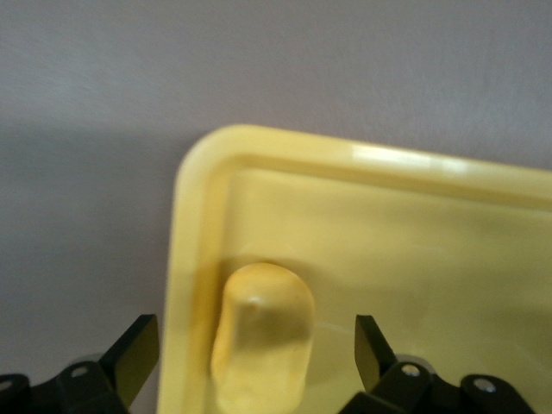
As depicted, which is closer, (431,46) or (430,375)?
(430,375)

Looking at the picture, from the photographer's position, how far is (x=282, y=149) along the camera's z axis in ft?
0.60

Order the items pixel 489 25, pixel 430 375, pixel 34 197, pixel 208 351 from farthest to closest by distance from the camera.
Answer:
pixel 208 351
pixel 34 197
pixel 489 25
pixel 430 375

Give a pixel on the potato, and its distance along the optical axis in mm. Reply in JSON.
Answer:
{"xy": [260, 346], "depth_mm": 192}

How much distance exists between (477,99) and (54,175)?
255mm

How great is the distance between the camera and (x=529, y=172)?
18.8 cm

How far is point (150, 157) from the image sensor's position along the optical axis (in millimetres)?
200

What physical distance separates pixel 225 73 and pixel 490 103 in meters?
0.15

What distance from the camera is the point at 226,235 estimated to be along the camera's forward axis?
8.16 inches

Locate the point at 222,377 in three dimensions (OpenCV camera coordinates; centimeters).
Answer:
(-3.4, 10.2, 20.3)

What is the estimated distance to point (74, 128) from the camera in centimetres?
19.6

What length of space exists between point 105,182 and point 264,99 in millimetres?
108

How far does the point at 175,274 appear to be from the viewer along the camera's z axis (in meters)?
0.20

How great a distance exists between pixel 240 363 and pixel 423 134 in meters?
0.17

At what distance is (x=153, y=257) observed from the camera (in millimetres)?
212

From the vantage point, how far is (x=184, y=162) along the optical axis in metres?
0.19

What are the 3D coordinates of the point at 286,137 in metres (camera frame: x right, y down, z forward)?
(0.004, -0.039, 0.179)

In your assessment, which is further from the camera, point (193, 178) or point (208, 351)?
point (208, 351)
